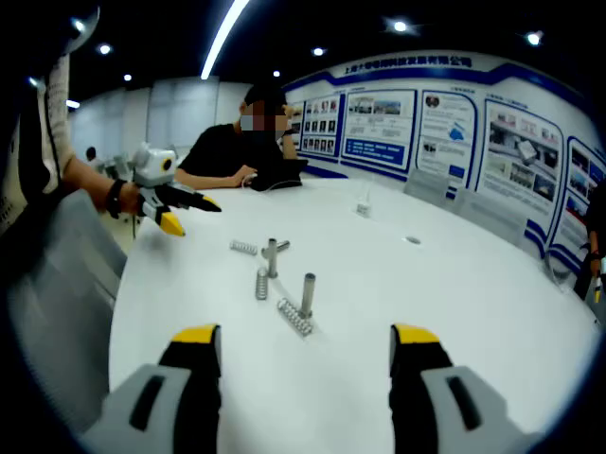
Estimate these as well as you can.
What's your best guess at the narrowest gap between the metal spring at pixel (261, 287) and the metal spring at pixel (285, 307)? approximately 20 millimetres
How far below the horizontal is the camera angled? approximately 23°
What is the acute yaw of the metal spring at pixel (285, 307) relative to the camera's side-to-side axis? approximately 52°
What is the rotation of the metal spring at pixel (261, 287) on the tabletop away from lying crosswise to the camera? approximately 82°
